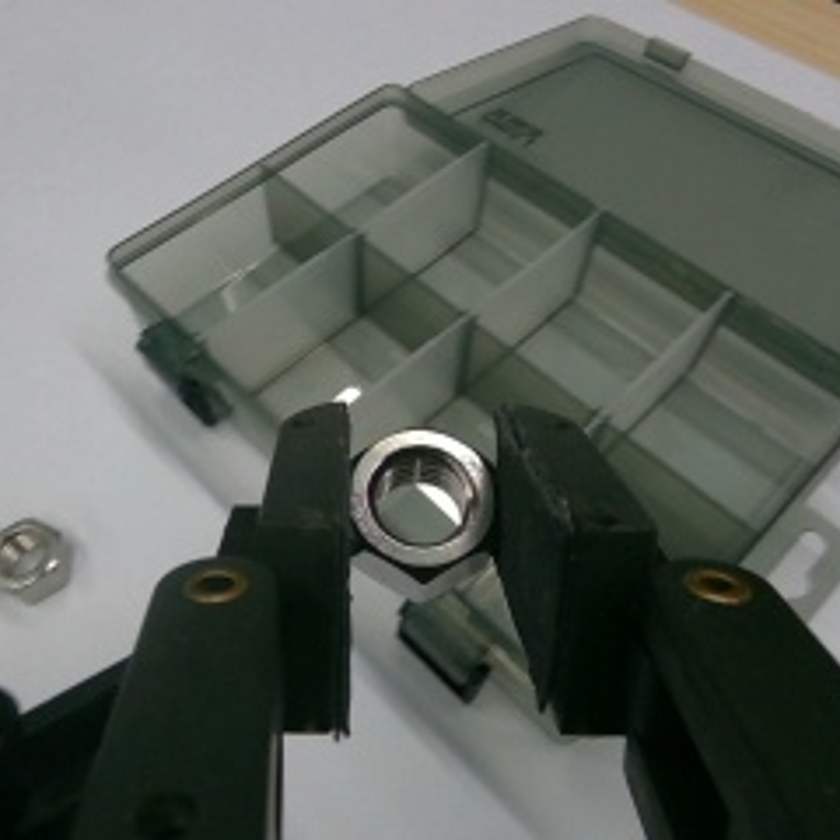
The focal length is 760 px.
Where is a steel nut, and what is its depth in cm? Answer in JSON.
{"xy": [29, 558], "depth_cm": 22.1}
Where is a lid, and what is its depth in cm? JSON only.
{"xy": [838, 229], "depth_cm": 29.0}
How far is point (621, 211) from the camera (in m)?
0.297
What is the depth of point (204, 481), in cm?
24.5
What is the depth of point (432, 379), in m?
0.233
